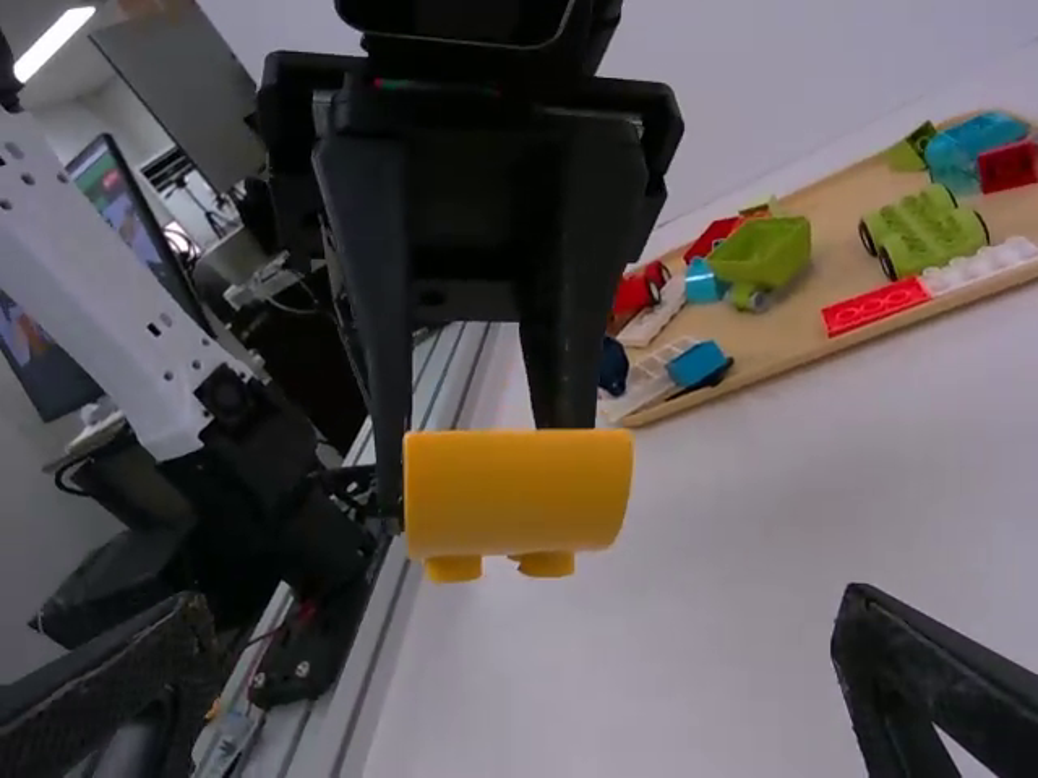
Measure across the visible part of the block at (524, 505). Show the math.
Physical span ≈ 3.1 cm
Opposite edges: (404, 507), (626, 504)
Span in pixels = sqrt((626 - 404)^2 + (507 - 504)^2) = 222 px
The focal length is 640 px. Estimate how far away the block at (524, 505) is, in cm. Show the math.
Depth = focal length * physical span / span in pixels = 640 * 3.1 / 222 = 8.9 cm
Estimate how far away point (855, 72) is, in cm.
65.7
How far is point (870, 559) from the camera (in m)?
0.310
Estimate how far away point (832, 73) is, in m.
0.659
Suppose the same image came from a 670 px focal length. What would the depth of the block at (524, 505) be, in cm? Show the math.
Depth = focal length * physical span / span in pixels = 670 * 3.1 / 222 = 9.4 cm
